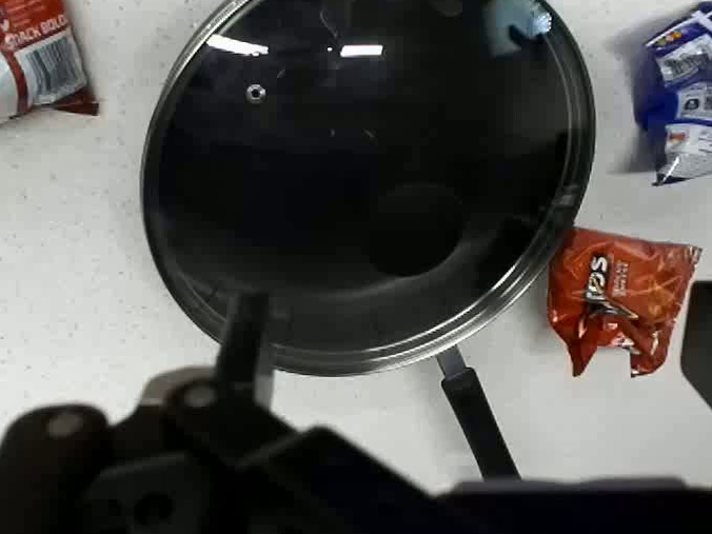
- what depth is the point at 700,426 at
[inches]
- 30.9 in
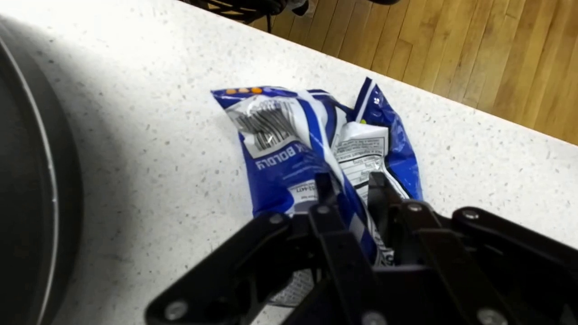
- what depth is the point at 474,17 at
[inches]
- 46.8 in
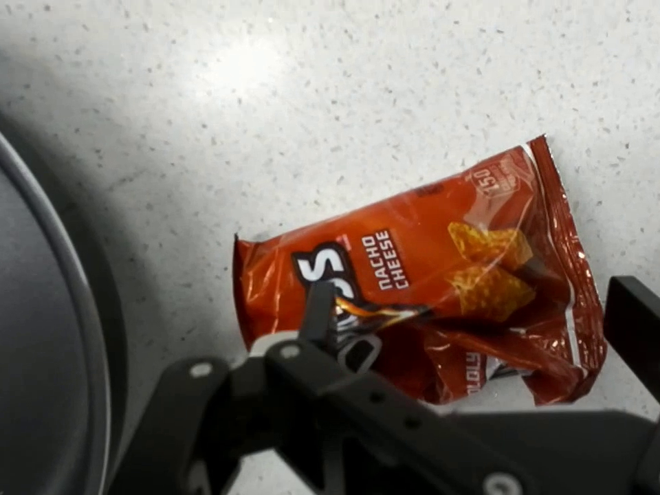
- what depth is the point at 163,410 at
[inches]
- 3.8 in
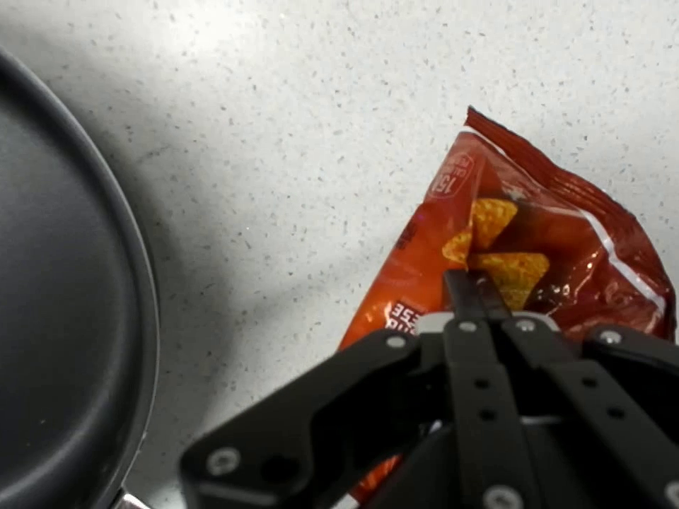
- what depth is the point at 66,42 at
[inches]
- 9.7 in
